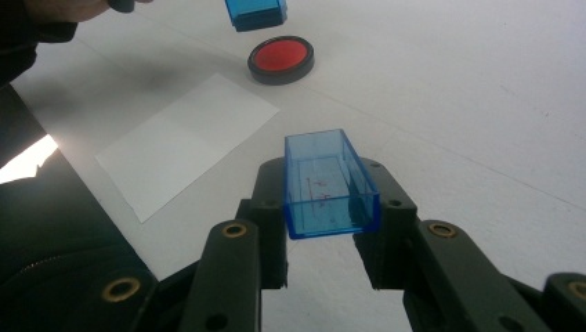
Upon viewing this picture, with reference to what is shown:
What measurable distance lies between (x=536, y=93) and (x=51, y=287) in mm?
375

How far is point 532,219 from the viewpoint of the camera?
0.180 metres

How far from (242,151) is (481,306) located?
220 mm

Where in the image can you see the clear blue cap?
(326, 186)

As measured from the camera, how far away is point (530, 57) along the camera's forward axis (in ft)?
0.865

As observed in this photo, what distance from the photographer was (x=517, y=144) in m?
0.213

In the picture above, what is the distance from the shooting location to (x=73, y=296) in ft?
0.612

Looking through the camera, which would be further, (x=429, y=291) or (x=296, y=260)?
(x=296, y=260)

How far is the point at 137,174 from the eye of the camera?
25.7cm

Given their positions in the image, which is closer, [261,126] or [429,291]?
[429,291]

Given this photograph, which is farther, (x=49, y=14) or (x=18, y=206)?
(x=49, y=14)

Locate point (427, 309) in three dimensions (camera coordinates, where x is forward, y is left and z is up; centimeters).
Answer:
(6.4, -2.9, -3.1)

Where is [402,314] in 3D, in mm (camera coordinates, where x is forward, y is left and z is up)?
(161, -60, -80)

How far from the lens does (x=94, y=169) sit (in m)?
0.270

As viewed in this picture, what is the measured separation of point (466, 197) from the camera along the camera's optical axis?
0.195 metres

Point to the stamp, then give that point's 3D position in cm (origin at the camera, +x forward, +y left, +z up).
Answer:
(256, 14), at (26.5, 3.2, 13.4)

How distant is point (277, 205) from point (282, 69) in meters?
0.238

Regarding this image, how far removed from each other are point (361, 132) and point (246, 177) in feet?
0.325

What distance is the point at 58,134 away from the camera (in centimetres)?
31.0
